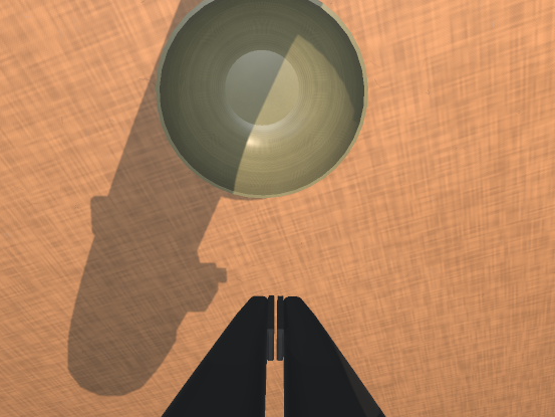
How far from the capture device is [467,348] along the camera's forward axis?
55.6 cm

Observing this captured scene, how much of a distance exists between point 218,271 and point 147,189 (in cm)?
13.0

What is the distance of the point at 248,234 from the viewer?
17.28 inches

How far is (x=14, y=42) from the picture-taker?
32.9cm

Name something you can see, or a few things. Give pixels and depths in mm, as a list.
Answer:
- bowl (261, 90): 355 mm

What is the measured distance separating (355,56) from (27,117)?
29.9 cm

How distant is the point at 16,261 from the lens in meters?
0.443

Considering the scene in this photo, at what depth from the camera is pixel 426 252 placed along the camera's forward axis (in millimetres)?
464

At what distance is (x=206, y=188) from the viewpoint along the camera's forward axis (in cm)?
40.7

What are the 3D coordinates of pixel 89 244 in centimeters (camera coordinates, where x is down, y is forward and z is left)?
(4.1, 43.6, 21.2)

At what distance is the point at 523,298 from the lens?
0.511 m

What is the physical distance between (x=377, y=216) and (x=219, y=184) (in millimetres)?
189

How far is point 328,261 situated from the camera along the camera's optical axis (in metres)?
0.464

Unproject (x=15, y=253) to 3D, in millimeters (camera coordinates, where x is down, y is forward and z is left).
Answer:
(51, 437, 297)

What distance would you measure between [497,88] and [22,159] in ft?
1.511
